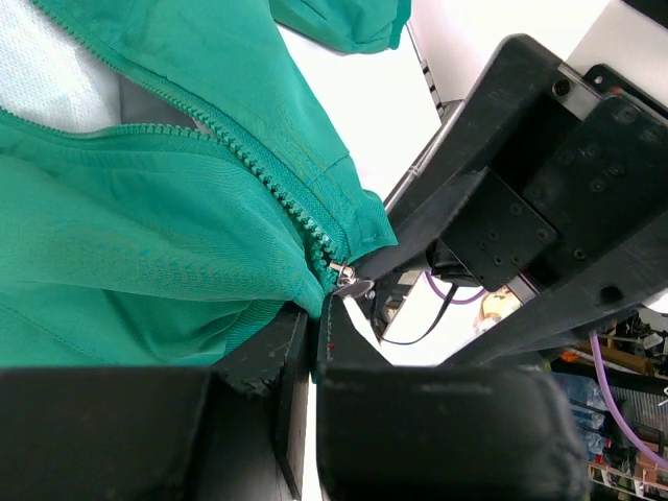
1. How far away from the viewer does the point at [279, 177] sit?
It's 129 mm away.
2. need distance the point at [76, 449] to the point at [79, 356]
I get 179 mm.
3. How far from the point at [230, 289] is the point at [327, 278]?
About 32 mm apart.
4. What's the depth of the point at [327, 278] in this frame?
It's 136 mm away.
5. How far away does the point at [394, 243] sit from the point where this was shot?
Around 157 mm.
